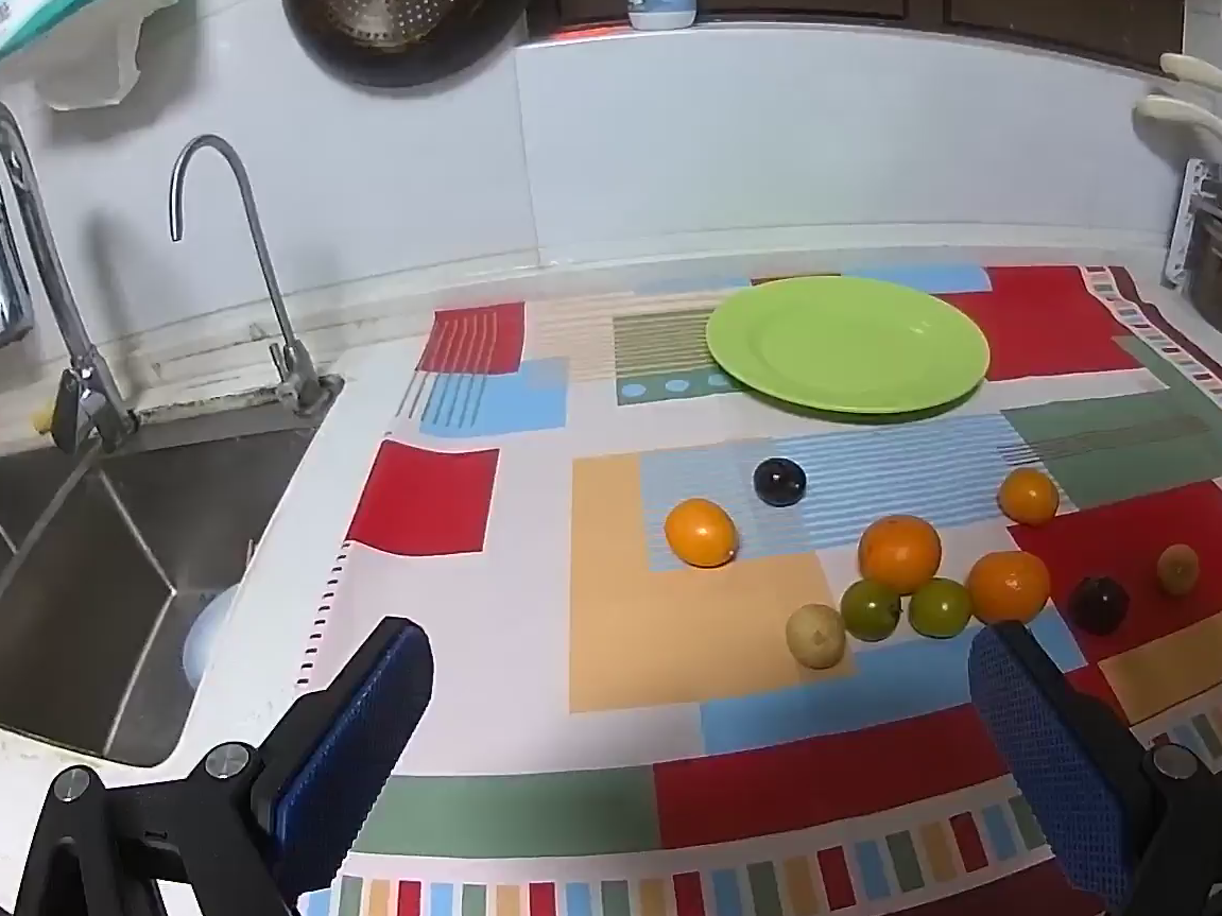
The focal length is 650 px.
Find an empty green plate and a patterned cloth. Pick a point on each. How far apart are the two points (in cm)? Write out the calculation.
Empty green plate: pixel (847, 343), depth ≈ 50.2 cm
Patterned cloth: pixel (518, 812), depth ≈ 21.9 cm
Offset in the image plane ≈ 29.0 cm
Depth offset = 50.2 - 21.9 = 28.3 cm
Distance = sqrt(offset in the image plane^2 + depth offset^2) = sqrt(29.0^2 + 28.3^2) = 40.5 cm
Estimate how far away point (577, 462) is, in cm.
40.2
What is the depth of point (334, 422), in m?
0.455
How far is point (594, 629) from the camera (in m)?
0.296
